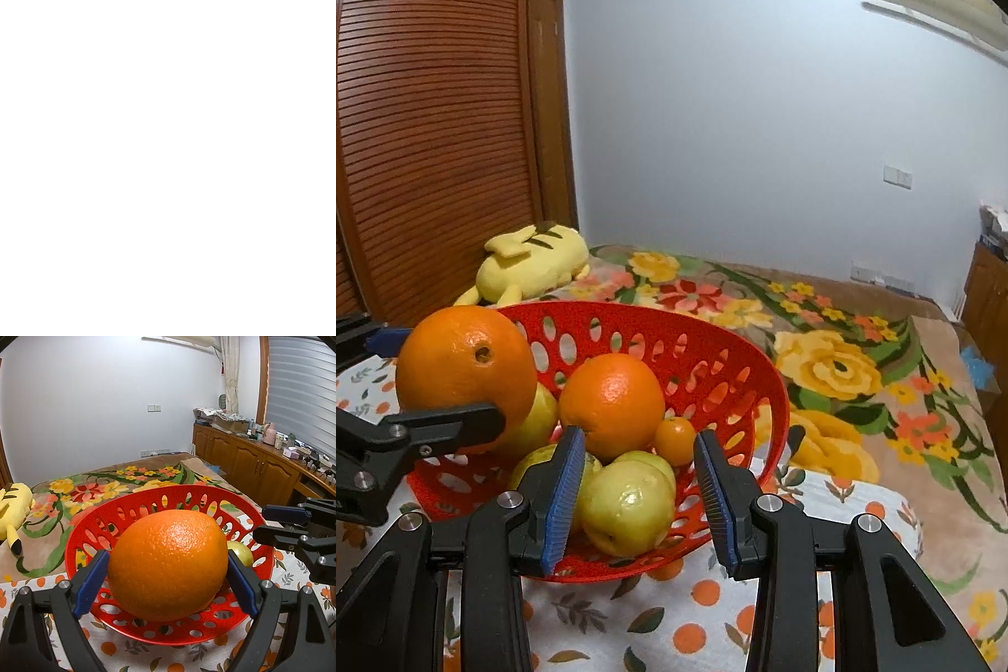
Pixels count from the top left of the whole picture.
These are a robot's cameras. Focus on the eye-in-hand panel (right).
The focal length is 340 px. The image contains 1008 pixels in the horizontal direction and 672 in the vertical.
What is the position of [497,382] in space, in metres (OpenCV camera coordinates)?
(-0.074, 0.020, 0.132)

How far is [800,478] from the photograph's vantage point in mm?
248

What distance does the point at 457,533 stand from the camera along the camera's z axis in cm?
6.2

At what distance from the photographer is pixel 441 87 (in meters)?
0.593

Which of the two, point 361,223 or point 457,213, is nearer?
point 361,223

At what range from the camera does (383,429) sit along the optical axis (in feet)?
0.284

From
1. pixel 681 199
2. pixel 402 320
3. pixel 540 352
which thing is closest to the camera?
pixel 540 352

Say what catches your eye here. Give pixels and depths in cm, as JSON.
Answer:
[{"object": "yellow plush toy", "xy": [537, 260], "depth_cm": 93.3}, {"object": "slatted wooden door", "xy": [436, 145], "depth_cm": 66.0}, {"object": "small tangerine", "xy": [676, 441], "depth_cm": 22.9}, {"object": "flowered blanket", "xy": [843, 340], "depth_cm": 90.2}, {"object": "smooth yellow-green fruit", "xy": [628, 508], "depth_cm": 14.5}]

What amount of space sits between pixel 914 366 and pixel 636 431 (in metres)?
0.915

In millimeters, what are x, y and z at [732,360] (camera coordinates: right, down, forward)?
(44, 18, 248)

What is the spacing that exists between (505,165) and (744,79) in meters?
1.319

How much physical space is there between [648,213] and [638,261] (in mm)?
938

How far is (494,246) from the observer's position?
0.871m

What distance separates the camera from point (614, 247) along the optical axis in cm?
133.1

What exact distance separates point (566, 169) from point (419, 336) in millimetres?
2170

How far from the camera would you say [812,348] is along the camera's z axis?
86.8 centimetres

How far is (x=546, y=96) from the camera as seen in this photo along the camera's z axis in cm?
153.3

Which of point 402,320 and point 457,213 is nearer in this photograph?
point 402,320
